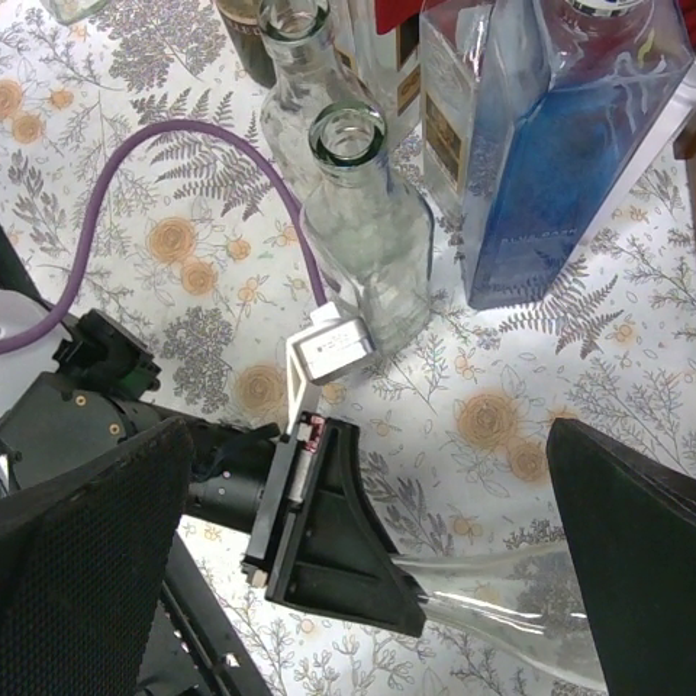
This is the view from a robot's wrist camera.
would 12 inches of forward travel leave the gripper short of the bottle at (551, 73) Answer: no
I'm aiming for the bottle at (551, 73): left or right from here? Answer: right
